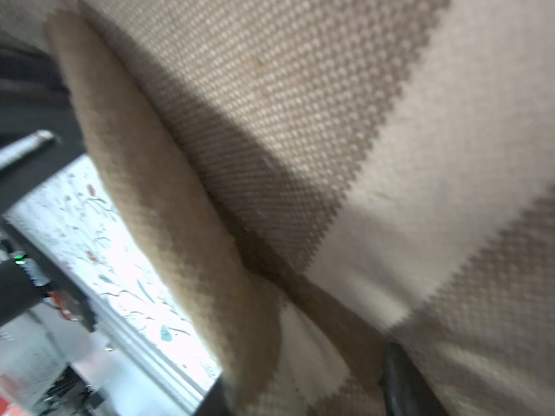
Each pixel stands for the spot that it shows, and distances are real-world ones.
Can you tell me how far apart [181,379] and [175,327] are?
8.6 centimetres

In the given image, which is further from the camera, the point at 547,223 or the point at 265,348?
the point at 265,348

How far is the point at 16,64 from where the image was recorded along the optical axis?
11.5 centimetres

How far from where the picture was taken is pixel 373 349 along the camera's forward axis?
0.314ft

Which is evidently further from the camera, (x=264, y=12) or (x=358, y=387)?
(x=358, y=387)

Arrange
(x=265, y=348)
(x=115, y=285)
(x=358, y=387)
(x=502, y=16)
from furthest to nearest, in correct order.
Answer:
1. (x=115, y=285)
2. (x=358, y=387)
3. (x=265, y=348)
4. (x=502, y=16)

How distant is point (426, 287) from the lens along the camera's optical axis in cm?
7.2

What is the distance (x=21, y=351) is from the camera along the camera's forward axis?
75.0 cm

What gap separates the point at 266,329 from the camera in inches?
3.48

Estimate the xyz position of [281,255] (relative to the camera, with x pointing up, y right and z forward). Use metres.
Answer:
(-0.016, 0.002, 0.104)

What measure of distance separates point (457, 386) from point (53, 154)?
0.491ft

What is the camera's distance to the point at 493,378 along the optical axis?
72 millimetres

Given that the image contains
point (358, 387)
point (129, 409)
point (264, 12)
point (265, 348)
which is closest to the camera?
point (264, 12)

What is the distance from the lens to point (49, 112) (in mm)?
104

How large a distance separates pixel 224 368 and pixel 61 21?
11.0 centimetres

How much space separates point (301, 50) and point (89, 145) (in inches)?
2.86

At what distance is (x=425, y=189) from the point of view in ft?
0.195

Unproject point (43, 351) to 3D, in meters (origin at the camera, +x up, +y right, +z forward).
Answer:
(-0.316, -0.546, 0.798)

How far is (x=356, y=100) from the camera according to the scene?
5.8 centimetres

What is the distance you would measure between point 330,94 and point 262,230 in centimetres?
5.5

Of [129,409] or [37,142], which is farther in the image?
[129,409]

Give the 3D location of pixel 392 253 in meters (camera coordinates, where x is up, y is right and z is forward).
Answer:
(-0.011, 0.031, 0.074)
